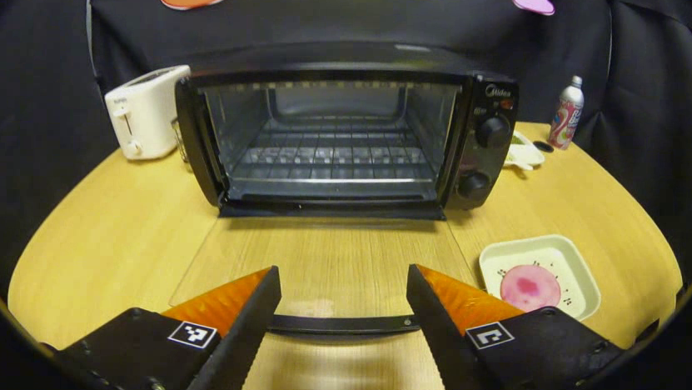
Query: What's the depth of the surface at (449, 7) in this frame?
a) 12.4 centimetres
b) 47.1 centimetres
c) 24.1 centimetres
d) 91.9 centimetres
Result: b
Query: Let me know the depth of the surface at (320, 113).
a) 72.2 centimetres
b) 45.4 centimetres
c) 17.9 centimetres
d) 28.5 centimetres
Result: b
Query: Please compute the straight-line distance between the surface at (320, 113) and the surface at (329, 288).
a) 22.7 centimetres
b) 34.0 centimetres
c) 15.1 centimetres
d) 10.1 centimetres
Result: b
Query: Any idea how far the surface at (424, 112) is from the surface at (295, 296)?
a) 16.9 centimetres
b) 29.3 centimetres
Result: b
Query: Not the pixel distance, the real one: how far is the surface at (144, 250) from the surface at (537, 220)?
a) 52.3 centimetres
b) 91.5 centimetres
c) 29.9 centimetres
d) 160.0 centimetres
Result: a
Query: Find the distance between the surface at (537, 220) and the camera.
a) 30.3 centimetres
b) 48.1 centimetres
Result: a
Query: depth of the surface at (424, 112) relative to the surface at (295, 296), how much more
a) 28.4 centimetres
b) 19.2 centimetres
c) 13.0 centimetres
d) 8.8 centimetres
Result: d
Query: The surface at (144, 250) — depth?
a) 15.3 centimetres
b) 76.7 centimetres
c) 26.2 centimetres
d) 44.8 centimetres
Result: c
